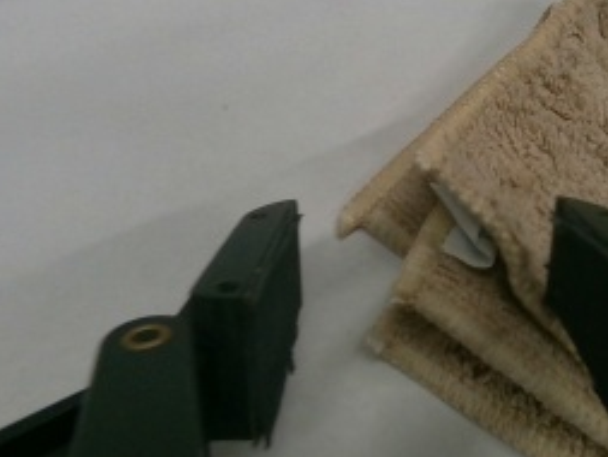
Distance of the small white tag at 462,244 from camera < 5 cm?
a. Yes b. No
b.
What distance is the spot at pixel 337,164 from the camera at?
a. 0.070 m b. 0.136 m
b.
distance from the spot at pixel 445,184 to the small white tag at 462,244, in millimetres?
12 mm
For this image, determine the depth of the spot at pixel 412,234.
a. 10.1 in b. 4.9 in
b.
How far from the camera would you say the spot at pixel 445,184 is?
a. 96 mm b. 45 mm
a.
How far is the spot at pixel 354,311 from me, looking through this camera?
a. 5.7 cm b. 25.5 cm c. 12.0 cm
c.
